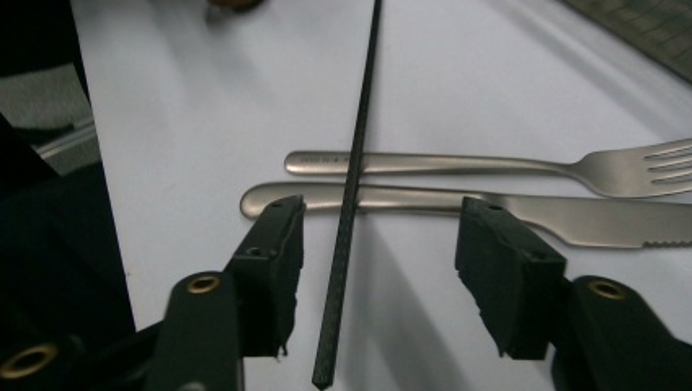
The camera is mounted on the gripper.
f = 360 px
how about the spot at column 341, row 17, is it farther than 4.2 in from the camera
Yes
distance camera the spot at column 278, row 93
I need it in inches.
7.8 in
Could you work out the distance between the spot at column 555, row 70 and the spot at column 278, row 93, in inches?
5.7 in
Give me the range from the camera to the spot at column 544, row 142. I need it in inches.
6.3 in
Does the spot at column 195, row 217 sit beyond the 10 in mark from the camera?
No
